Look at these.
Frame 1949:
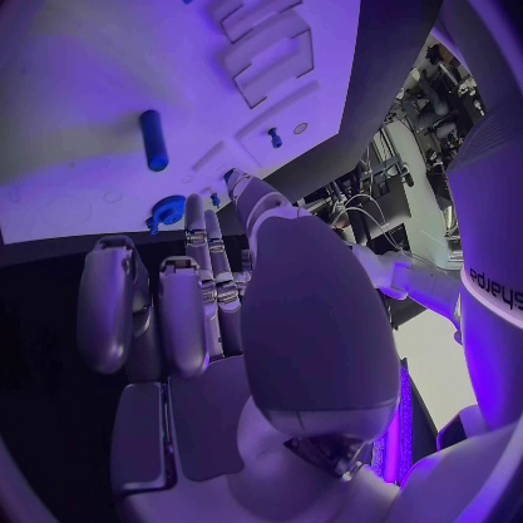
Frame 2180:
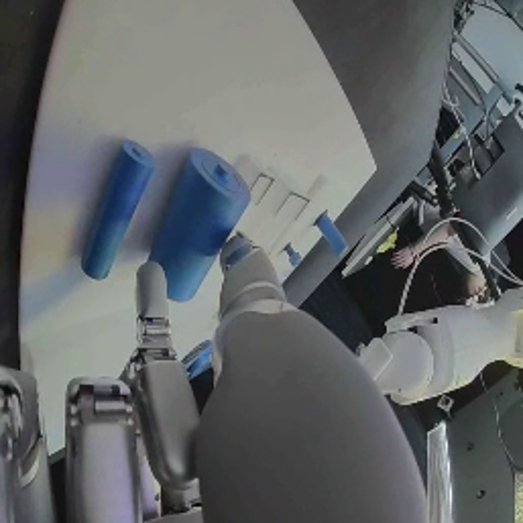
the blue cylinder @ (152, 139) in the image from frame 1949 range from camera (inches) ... 3.5
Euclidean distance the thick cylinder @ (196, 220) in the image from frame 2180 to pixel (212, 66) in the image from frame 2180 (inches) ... 2.1
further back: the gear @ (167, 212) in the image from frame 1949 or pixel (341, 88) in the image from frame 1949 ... gear @ (167, 212) in the image from frame 1949
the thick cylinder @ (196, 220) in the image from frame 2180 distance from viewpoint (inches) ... 4.8
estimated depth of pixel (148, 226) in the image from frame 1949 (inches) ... 9.6
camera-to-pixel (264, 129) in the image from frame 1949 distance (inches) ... 7.3
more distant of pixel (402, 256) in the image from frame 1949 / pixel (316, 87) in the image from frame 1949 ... pixel (402, 256) in the image from frame 1949
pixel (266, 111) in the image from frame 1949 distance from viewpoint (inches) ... 6.5
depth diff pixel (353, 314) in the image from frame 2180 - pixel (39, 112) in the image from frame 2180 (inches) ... 101.8
